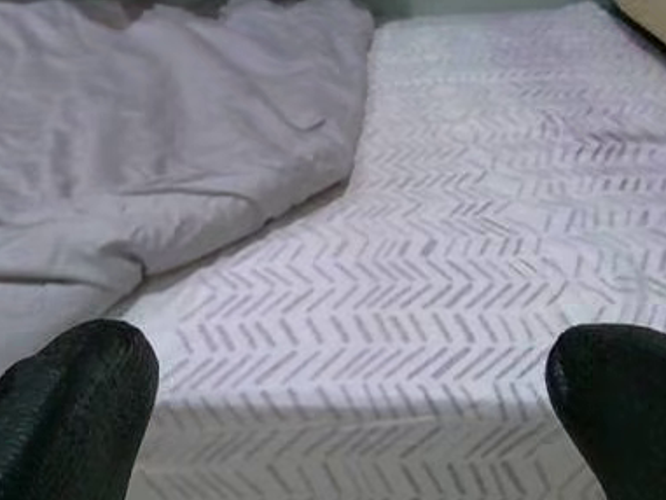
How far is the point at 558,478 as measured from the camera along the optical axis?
1.749ft

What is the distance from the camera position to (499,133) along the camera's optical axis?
0.848 meters

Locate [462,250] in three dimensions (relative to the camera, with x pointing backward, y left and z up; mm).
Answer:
(-642, -116, -2)

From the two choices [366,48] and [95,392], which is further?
[366,48]

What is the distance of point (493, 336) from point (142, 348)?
0.477 meters

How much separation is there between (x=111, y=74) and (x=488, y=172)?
22.58 inches

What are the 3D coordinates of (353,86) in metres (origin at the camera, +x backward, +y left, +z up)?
(-0.960, -0.027, 0.215)

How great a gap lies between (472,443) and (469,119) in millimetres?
478

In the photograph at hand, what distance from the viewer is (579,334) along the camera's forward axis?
0.101m

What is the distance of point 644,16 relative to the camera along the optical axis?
105.4 centimetres

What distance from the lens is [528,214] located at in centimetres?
68.8

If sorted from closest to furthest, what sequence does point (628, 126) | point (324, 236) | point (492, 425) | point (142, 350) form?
1. point (142, 350)
2. point (492, 425)
3. point (324, 236)
4. point (628, 126)

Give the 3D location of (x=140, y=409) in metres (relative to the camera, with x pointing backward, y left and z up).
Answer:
(-0.095, 0.026, -0.022)

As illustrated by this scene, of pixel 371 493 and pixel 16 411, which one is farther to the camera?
pixel 371 493

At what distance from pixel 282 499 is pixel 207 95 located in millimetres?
562

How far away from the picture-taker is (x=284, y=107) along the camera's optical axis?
2.911 ft

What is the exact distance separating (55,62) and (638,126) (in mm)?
822

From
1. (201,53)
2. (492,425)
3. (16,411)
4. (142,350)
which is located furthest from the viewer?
(201,53)

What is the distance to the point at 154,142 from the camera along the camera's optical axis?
818mm

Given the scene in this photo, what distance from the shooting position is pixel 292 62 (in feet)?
3.346

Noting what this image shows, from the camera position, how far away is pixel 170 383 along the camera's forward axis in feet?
1.733

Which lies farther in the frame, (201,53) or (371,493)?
(201,53)

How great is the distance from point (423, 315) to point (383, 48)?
2.208ft
